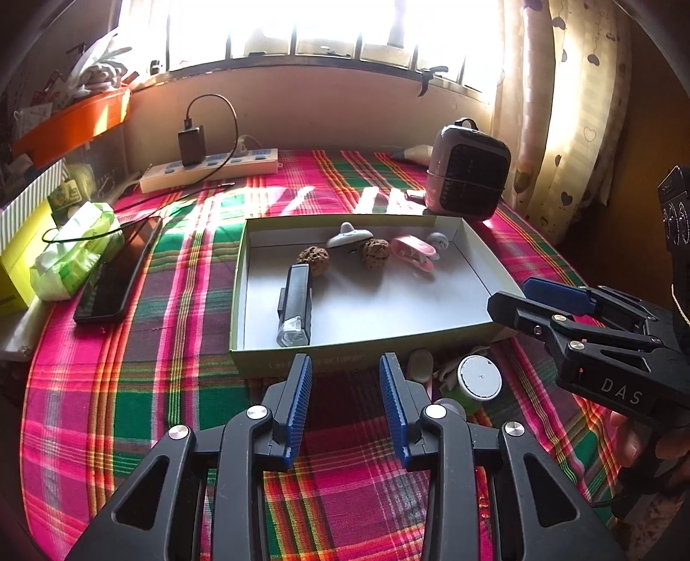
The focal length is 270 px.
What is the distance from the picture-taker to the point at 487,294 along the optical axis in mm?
249

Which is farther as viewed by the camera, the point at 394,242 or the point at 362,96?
the point at 362,96

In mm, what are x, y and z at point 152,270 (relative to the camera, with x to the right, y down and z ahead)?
(-199, -23, 222)

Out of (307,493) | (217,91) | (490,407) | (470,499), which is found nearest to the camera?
(470,499)

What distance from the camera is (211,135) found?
44.8 centimetres

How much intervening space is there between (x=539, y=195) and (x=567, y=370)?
92.7cm

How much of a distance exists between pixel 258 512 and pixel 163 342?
0.180 meters

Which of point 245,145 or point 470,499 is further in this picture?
point 245,145

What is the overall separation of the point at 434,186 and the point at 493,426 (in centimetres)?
29.3

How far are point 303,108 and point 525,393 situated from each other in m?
0.614

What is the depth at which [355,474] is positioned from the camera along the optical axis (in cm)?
13.1

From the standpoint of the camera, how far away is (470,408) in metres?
0.149

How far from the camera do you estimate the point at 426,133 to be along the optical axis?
0.560 meters

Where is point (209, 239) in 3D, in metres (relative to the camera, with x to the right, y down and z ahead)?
(-0.149, -0.059, 0.262)

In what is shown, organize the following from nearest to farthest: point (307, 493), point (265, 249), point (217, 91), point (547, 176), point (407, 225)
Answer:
1. point (307, 493)
2. point (265, 249)
3. point (407, 225)
4. point (217, 91)
5. point (547, 176)

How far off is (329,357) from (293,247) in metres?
0.140

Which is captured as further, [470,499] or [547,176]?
[547,176]

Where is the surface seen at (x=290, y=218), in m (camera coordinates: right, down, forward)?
(-0.052, -0.072, 0.244)

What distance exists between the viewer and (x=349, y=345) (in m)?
0.153

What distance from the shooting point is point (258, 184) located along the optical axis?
367 millimetres

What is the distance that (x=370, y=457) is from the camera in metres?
0.139

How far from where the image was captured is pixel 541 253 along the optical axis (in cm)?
34.0

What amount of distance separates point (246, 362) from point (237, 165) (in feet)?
1.157
